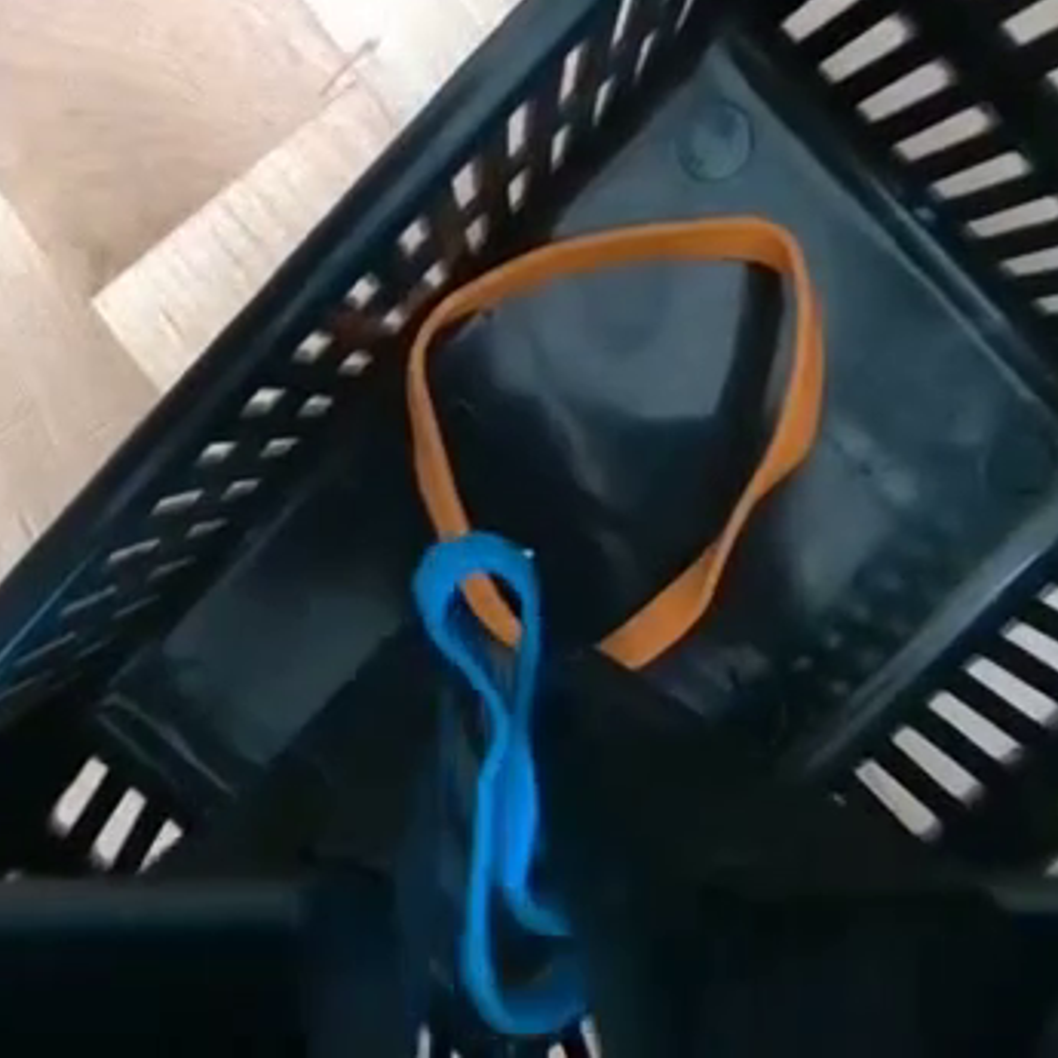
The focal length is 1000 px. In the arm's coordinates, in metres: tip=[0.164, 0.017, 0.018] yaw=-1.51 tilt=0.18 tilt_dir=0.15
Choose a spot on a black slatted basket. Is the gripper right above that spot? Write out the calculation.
Black slatted basket: pixel (1019, 415)
Spot straight below the gripper: (480, 593)
Offset right in the image ≈ 0.074 m
Offset up in the image ≈ 0.026 m
Image right, in the arm's axes = (cos(yaw), sin(yaw)) = (cos(-1.51), sin(-1.51)) = (0.061, -0.998)
Image up, in the arm's axes = (-sin(yaw), cos(yaw)) = (0.998, 0.061)
Move = offset right · image right + offset up · image up = 0.074 · (0.061, -0.998) + 0.026 · (0.998, 0.061) = (0.030, -0.072) m
Target = tip + move = (0.164, 0.017) + (0.030, -0.072) = (0.194, -0.055) m
Distance to move = √(0.030² + (-0.072)²) = 0.078 m
Lined up (within 0.02 m)? 0.078 ≥ 0.02, so no
